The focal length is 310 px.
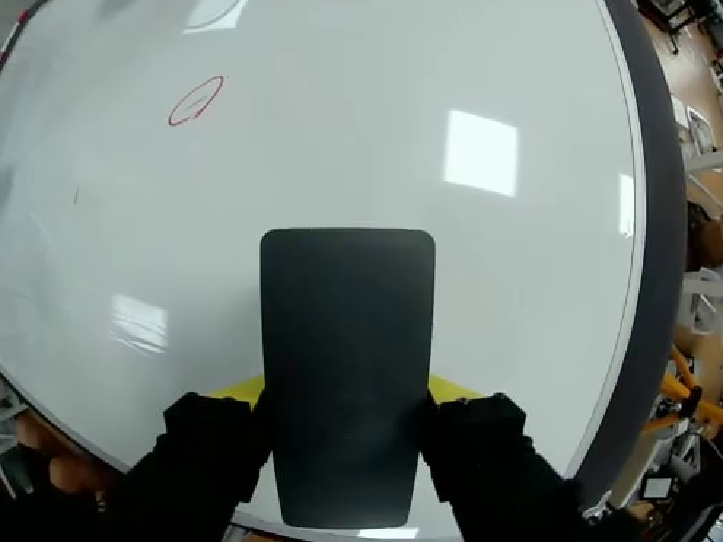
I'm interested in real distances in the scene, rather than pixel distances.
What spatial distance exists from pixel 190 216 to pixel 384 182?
116mm

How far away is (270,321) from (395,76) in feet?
0.523

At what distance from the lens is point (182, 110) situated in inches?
6.20

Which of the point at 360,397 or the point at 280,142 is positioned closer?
the point at 360,397

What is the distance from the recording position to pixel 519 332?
0.170 meters

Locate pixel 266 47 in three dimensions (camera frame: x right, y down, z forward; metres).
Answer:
(-0.060, -0.147, 0.156)

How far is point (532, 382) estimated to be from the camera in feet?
0.566

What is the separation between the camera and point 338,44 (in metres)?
0.156

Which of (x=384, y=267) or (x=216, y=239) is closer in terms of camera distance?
(x=384, y=267)

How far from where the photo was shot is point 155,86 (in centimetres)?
15.5

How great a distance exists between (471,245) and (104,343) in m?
0.265

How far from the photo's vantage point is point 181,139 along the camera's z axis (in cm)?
15.9

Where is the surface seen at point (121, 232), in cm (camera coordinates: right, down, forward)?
(-16.3, -2.6, 16.2)

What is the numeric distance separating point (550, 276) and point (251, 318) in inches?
7.24

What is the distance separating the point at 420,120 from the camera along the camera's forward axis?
0.161 meters

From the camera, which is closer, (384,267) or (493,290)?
(384,267)

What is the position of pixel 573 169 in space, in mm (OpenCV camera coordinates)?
(145, -67, 164)

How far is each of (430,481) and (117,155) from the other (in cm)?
32.4

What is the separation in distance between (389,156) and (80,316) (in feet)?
0.848

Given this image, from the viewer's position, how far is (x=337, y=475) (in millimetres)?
84

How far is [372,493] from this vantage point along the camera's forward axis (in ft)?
0.278
